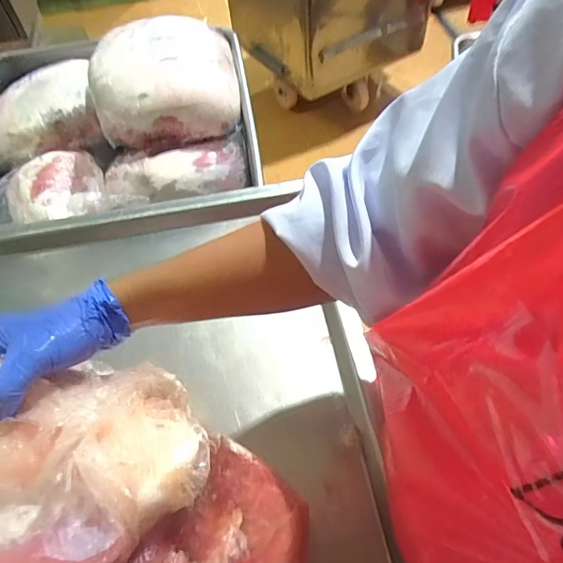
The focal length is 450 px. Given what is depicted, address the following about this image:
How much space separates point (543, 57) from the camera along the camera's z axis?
0.636ft

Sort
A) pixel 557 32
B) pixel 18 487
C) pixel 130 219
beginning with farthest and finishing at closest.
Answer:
pixel 130 219, pixel 18 487, pixel 557 32

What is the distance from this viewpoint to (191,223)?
0.709 meters

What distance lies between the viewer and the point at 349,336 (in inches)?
22.54

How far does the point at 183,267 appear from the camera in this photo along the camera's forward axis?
36.9cm

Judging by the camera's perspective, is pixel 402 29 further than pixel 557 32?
Yes

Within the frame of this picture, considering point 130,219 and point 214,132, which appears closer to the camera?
point 130,219

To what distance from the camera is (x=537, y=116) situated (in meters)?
0.199

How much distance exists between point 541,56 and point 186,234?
1.892 feet

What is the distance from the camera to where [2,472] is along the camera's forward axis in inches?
11.82

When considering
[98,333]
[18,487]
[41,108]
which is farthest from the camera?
[41,108]

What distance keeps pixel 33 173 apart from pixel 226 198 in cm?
50.8

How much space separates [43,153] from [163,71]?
0.337 metres

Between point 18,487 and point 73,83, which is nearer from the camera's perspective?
point 18,487

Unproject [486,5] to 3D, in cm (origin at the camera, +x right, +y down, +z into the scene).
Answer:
(88.2, -118.7, 192.4)

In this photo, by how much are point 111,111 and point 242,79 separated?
1.216ft

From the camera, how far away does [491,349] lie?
0.171 m

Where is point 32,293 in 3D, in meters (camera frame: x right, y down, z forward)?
(-0.389, 0.018, 0.711)

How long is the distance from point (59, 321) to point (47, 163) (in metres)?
0.773

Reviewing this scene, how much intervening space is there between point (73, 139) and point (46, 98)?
11.4cm

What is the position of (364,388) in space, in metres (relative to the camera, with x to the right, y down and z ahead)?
(0.101, 0.130, 0.553)

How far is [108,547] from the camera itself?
0.904 feet

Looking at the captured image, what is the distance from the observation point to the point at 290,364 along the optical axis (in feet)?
1.927
